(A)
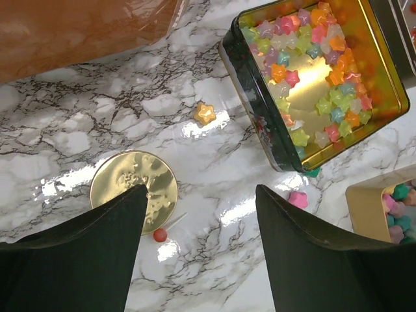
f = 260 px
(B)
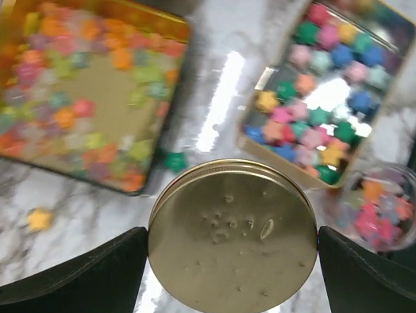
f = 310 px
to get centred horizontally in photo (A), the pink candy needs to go left.
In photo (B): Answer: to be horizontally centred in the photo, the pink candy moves left.
